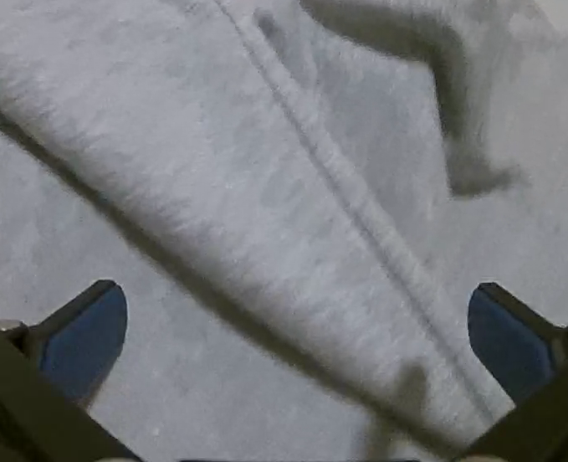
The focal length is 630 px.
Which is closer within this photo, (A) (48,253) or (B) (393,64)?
(A) (48,253)

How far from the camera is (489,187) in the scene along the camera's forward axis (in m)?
0.281

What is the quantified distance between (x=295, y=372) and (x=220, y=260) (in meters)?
0.039

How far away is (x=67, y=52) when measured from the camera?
171 millimetres

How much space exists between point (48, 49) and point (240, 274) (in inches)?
3.36

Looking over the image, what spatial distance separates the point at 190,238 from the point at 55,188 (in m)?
0.039

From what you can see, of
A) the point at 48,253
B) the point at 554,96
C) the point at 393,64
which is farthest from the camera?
the point at 554,96

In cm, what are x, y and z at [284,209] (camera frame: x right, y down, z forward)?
(0.0, -0.6, 18.8)

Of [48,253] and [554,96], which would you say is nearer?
[48,253]

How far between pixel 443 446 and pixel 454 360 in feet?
0.095

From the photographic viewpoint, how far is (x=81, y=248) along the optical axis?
0.518 ft

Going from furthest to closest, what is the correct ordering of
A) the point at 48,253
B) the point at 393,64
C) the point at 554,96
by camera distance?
the point at 554,96
the point at 393,64
the point at 48,253

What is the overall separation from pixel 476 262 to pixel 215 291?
12.3 centimetres

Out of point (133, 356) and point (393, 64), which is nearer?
point (133, 356)

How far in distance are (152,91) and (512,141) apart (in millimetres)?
214

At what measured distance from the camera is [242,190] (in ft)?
0.602

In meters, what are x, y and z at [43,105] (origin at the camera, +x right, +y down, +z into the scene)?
(-0.066, -0.033, 0.159)

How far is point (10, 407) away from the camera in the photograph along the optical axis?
0.249 feet

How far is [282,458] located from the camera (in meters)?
0.163

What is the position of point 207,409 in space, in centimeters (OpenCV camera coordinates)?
(-2.0, 4.7, 15.8)

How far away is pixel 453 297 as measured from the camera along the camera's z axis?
9.01 inches

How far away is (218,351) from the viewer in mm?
167

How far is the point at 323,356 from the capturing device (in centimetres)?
17.8
